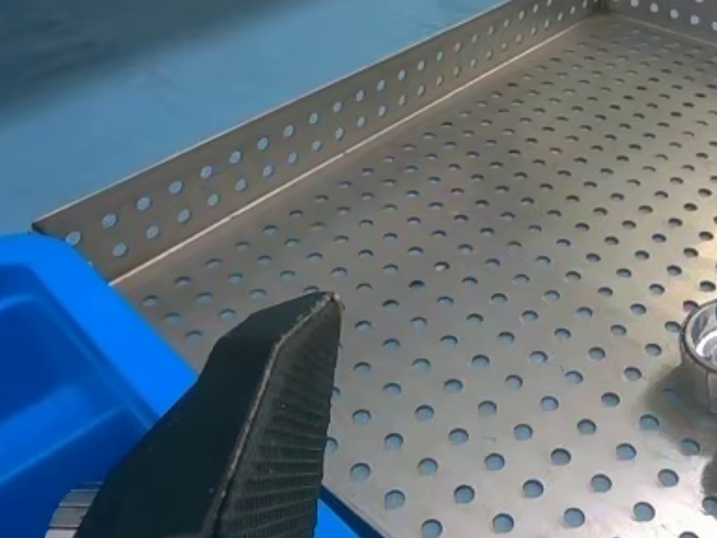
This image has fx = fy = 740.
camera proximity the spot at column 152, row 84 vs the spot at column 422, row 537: The spot at column 422, row 537.
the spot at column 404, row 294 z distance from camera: 295 millimeters.
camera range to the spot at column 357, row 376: 266 millimeters.
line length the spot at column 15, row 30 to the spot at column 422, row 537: 467 millimeters.
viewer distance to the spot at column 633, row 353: 259 millimeters.
